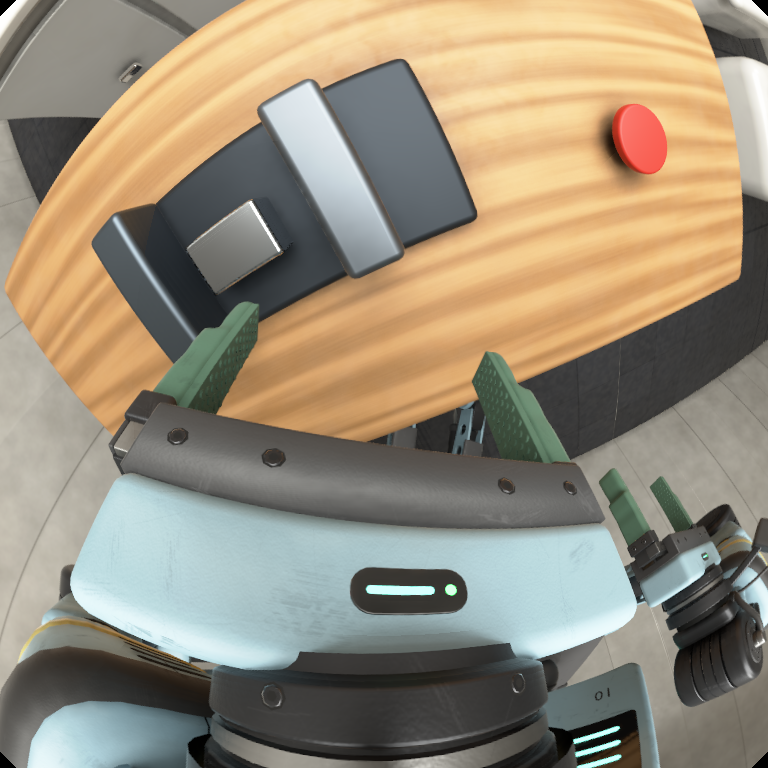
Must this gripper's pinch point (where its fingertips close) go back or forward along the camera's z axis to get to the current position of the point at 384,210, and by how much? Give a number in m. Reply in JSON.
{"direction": "forward", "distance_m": 0.062}

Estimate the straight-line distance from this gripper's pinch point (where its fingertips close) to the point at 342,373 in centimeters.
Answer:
25.1

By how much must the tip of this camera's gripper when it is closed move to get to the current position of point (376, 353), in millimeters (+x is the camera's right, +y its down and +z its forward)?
(-4, -18, 233)

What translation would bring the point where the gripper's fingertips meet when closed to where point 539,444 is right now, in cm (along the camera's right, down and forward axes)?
(6.1, 4.1, -4.8)

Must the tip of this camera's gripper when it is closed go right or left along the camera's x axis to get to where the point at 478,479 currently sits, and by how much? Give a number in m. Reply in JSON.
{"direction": "right", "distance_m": 0.026}

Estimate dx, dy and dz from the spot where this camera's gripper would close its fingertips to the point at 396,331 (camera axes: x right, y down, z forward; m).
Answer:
(0.020, -0.042, 0.217)

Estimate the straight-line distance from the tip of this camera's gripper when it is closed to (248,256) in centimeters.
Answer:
16.7

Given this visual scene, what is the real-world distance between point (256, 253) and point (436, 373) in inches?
10.21

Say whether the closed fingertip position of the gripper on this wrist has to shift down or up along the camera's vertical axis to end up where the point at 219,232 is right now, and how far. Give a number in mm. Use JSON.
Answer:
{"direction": "up", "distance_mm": 108}

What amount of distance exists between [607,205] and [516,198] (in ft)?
0.42

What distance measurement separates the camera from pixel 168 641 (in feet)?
0.09

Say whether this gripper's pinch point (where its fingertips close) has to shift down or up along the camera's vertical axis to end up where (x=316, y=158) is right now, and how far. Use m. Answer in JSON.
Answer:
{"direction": "up", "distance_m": 0.140}

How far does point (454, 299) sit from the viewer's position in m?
0.35

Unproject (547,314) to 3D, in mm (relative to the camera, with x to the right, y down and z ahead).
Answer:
(206, -88, 361)

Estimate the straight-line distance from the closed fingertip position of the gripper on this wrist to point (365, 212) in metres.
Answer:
0.12

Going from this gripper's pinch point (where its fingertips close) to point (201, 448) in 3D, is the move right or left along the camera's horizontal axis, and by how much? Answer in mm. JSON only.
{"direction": "left", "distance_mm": 30}

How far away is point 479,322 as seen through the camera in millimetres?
366

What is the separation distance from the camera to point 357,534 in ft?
0.16

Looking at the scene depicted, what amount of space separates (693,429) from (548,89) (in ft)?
8.13

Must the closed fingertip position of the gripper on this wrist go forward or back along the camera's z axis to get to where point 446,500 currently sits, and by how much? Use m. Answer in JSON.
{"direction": "back", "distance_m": 0.092}
